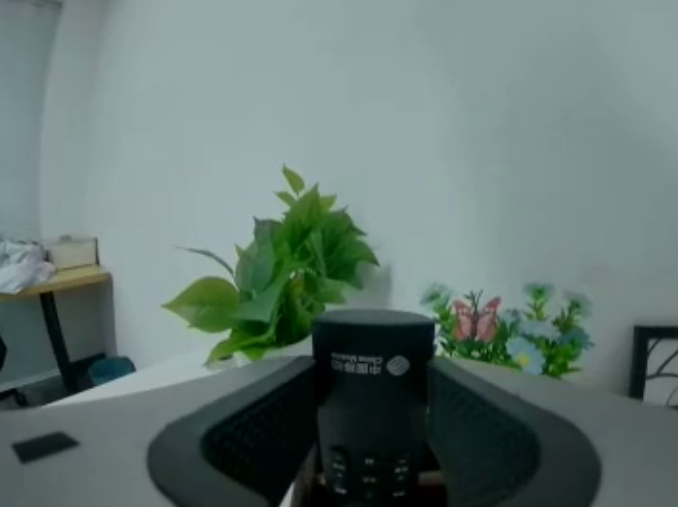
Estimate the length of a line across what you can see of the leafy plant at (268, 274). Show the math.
Real size: about 21.4 cm
Edges: (204, 332), (341, 209)
Size in pixels = sqrt((341 - 204)^2 + (332 - 209)^2) = 184 px
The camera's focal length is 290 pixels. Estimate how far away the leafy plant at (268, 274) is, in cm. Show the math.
Depth = focal length * real size / size in pixels = 290 * 21.4 / 184 = 33.7 cm
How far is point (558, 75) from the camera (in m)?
0.291
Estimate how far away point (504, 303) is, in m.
0.342
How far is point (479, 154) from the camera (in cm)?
34.4
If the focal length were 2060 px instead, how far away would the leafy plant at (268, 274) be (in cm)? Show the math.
Depth = focal length * real size / size in pixels = 2060 * 21.4 / 184 = 239.6 cm
